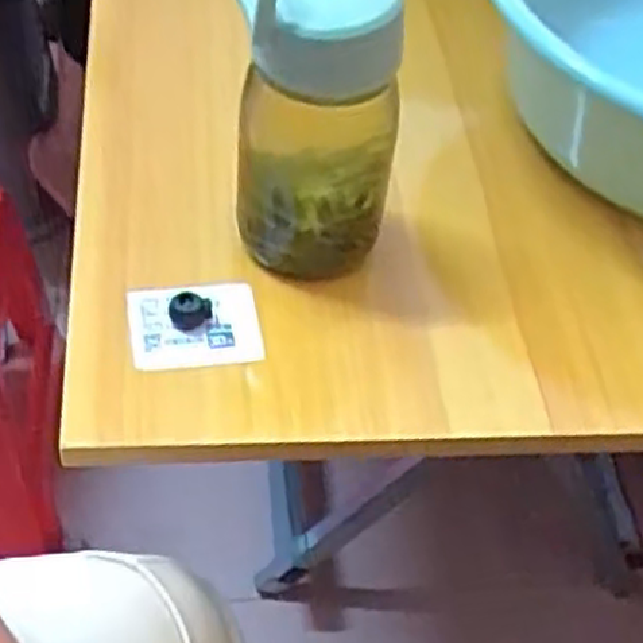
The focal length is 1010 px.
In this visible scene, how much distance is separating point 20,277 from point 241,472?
32.3 centimetres

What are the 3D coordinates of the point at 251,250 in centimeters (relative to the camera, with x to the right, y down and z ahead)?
(-3.4, -3.4, 50.1)

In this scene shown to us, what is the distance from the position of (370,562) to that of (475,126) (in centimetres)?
39.4

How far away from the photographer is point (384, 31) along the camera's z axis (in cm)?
40.9

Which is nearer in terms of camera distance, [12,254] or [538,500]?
[538,500]

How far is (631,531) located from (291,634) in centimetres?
32.9

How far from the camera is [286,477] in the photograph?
0.818 meters

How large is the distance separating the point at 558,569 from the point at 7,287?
593 mm

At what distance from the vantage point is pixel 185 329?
0.471 m

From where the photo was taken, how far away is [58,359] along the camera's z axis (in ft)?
3.603

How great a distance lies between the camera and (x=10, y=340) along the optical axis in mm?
1071

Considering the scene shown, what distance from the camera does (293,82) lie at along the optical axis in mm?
433

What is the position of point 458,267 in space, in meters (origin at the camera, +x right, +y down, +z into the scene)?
(0.073, -0.027, 0.539)

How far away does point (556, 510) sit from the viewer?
877mm

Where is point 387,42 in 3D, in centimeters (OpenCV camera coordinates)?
(2.6, -10.9, 41.3)

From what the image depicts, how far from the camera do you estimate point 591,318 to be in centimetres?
59.8

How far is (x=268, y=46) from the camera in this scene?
419 mm

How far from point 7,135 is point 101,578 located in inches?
32.70

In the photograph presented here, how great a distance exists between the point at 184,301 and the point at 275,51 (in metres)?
0.119
